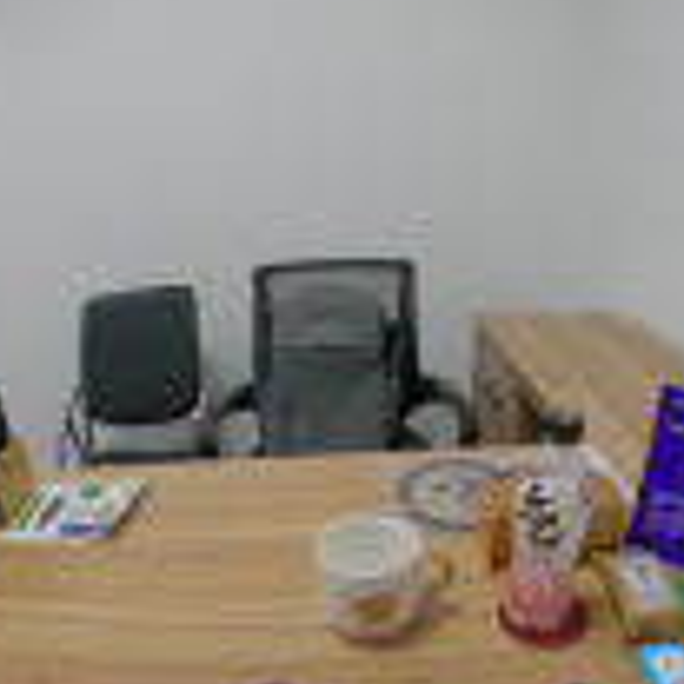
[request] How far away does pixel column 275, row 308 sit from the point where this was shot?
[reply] around 55.7in
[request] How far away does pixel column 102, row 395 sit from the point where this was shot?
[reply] around 64.4in
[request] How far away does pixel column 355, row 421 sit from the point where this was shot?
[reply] around 53.1in
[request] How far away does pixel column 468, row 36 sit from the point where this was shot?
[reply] around 64.9in
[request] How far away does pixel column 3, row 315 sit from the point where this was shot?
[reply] around 73.2in
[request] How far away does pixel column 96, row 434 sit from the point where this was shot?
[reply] around 75.8in
